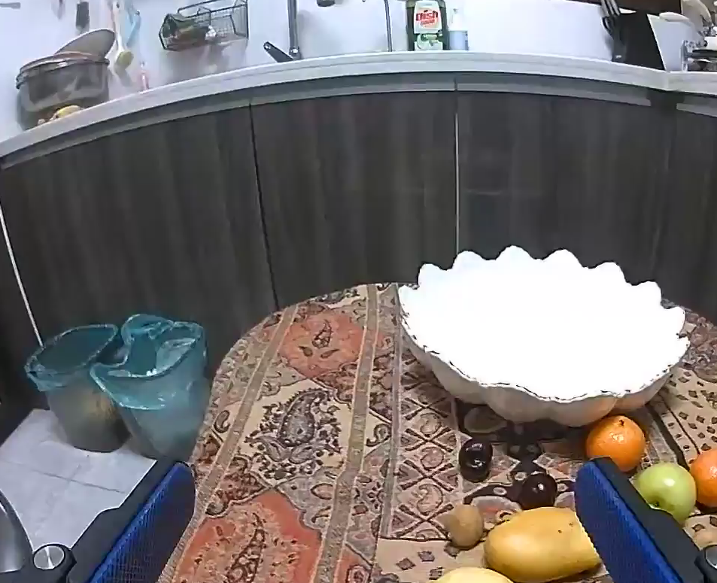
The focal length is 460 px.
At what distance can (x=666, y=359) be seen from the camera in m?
0.34

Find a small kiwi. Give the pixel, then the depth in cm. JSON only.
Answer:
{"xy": [465, 525], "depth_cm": 25.1}

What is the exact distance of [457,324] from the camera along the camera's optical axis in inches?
19.01

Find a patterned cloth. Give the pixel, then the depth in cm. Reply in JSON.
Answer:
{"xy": [300, 494], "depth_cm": 30.1}

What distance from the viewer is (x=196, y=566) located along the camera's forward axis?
24.7 cm

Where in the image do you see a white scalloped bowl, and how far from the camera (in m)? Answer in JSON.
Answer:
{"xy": [540, 335], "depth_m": 0.473}

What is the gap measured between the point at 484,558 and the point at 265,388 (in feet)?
0.85

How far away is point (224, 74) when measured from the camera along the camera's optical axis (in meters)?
0.81

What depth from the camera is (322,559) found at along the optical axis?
25.4 centimetres

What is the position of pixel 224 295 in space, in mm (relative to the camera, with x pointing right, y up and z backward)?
(-310, -6, -1041)

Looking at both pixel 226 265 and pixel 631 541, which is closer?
pixel 631 541

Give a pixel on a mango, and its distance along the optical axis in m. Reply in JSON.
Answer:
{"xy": [540, 545], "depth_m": 0.215}

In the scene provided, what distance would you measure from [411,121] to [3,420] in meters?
1.42

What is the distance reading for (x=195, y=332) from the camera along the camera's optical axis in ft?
3.45

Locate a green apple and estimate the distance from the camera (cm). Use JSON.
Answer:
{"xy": [666, 489], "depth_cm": 22.4}

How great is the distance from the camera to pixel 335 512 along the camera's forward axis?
28.9cm

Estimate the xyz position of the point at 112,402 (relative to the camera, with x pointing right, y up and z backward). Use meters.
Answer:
(-0.552, -0.235, -0.907)

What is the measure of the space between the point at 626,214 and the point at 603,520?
0.92 metres

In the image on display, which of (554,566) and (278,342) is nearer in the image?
(554,566)

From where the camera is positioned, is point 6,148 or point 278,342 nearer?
point 278,342

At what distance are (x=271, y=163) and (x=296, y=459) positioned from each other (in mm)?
694

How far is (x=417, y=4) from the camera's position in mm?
1101
